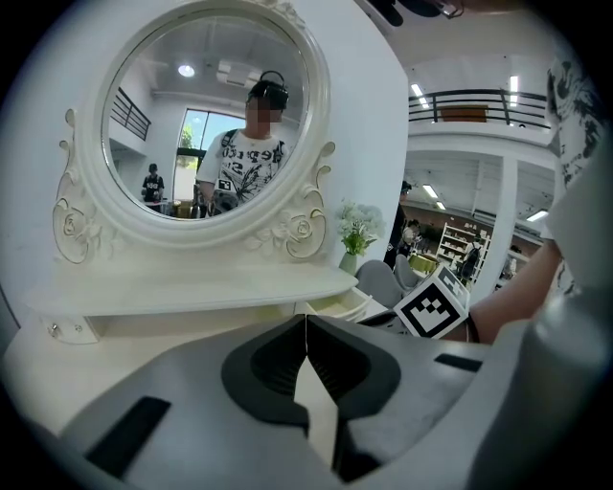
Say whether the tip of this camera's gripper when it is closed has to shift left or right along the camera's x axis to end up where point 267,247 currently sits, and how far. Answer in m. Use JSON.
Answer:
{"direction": "left", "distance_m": 0.099}

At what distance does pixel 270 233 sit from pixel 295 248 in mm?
75

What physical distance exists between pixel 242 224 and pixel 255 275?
107 mm

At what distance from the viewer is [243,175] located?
271mm

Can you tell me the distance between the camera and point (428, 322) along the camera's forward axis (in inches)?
4.94

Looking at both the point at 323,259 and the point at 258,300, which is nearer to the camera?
the point at 258,300

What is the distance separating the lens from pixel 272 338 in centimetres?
7.0

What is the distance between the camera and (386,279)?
0.74 metres

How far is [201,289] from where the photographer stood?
0.679 ft

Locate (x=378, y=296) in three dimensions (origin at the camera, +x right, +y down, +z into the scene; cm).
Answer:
(38.5, 27.7, 70.5)

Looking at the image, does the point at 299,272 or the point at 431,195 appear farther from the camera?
the point at 431,195

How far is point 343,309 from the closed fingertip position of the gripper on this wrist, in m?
0.30

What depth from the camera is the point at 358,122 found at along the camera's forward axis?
1.251 ft

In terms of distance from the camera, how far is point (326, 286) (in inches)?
11.63

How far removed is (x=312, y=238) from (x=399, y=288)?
715 mm

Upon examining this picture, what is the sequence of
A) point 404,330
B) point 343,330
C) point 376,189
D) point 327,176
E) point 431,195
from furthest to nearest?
1. point 431,195
2. point 376,189
3. point 327,176
4. point 404,330
5. point 343,330

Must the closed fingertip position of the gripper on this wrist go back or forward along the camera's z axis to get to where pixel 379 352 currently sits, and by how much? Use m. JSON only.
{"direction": "back", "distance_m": 0.055}

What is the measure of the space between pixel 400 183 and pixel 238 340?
0.93 m

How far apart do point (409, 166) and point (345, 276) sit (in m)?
4.15

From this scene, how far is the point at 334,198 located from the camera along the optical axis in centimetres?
41.8

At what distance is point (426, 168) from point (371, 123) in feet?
12.49

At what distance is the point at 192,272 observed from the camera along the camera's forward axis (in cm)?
24.1

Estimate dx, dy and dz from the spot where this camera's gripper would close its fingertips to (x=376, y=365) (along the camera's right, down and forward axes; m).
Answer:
(0.022, -0.002, -0.063)

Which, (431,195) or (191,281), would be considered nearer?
(191,281)

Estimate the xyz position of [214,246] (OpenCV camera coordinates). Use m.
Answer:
(-0.186, 0.004, 0.261)

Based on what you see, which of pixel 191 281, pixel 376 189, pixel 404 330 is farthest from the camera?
pixel 376 189

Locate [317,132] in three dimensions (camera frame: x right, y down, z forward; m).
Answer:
(0.025, -0.260, 0.286)
